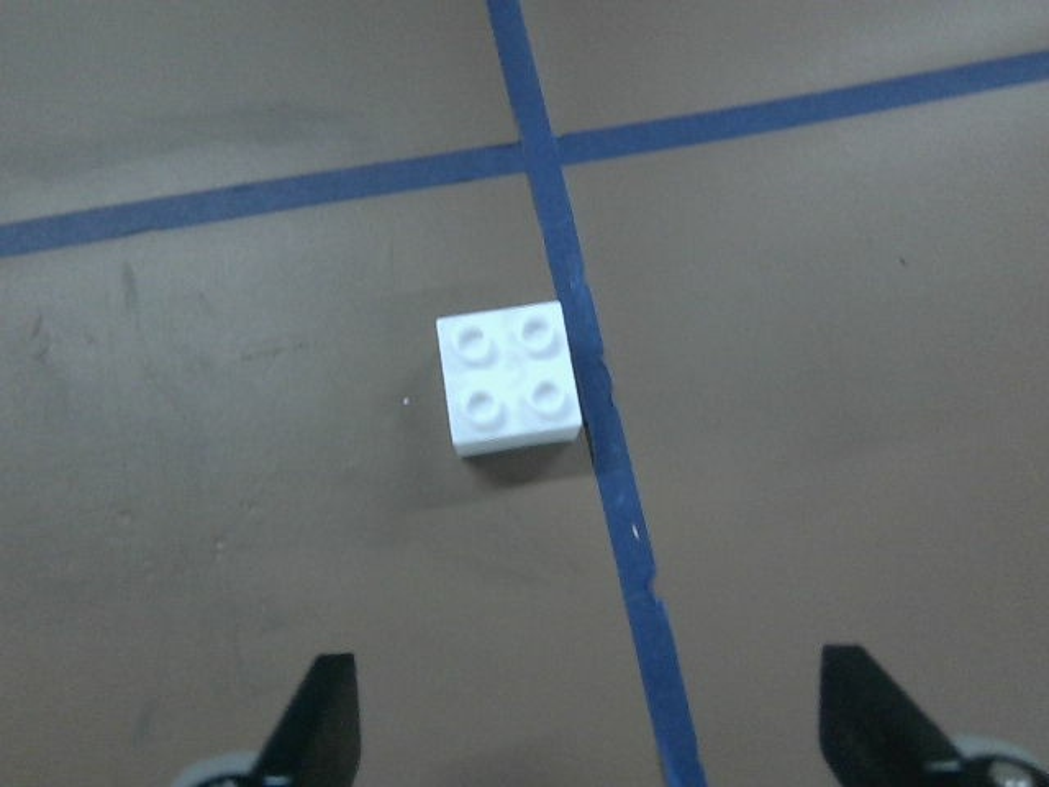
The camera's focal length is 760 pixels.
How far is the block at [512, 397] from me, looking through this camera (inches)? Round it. 7 in
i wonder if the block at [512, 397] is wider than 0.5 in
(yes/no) yes
